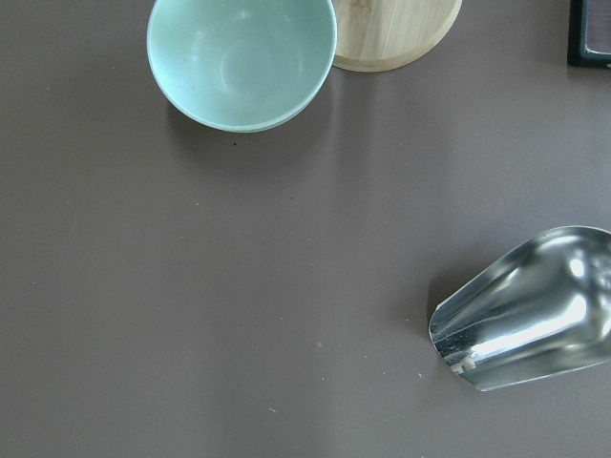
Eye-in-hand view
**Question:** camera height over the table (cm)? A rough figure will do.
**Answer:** About 36 cm.

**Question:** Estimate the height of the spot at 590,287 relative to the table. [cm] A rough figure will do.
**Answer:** About 2 cm.

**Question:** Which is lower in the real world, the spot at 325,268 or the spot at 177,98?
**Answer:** The spot at 325,268.

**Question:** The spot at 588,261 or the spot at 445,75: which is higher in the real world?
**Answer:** The spot at 588,261.

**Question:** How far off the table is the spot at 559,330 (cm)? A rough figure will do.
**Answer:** About 2 cm.

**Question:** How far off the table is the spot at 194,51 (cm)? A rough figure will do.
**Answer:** About 2 cm.

